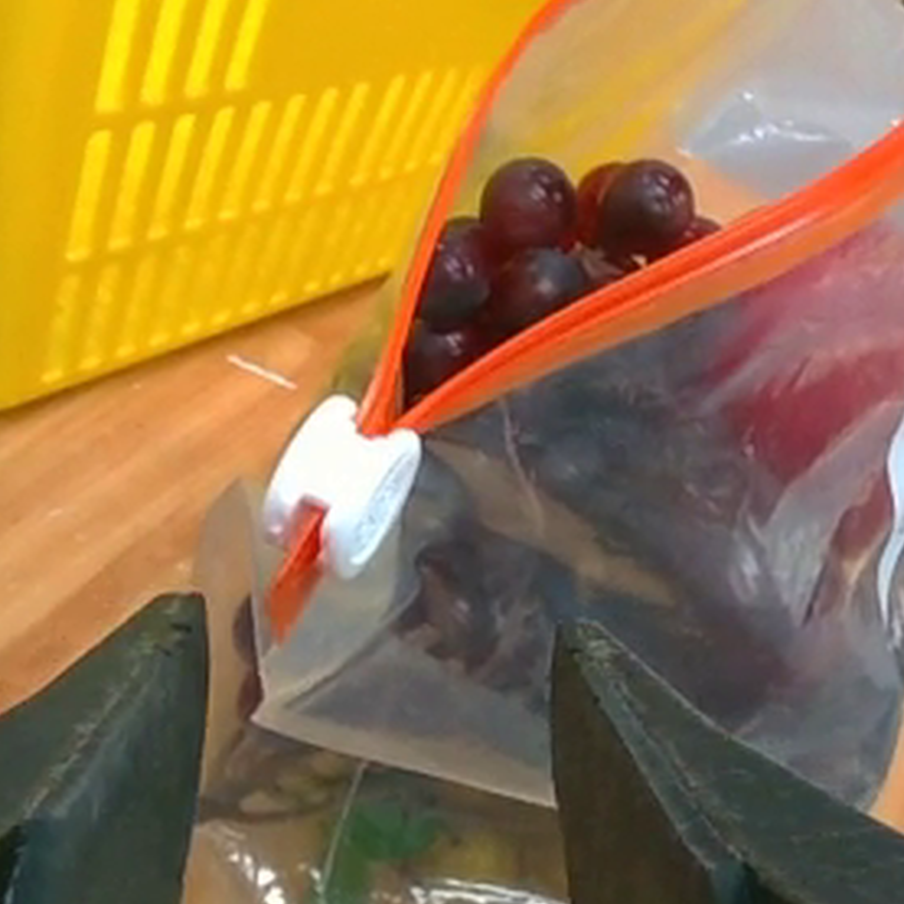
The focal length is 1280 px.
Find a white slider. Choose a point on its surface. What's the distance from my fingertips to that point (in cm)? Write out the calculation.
Where the fingertips would meet: at (376, 637), depth ≈ 14.9 cm
White slider: at (337, 468), depth ≈ 16.9 cm
Forward = object depth − fingertip depth = 16.9 − 14.9 = 2.0 cm
Right of the fingertips ≈ -0.5 cm
Down from the fingertips ≈ -2.0 cm
Total distance = √(forward² + right² + down²) = √(2.0² + (-0.5)² + (-2.0)²) = 2.9 cm
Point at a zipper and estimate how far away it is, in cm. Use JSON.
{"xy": [824, 213], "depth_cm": 17.8}
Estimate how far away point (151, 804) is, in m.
0.12
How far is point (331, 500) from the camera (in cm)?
16.7
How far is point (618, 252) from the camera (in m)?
0.22
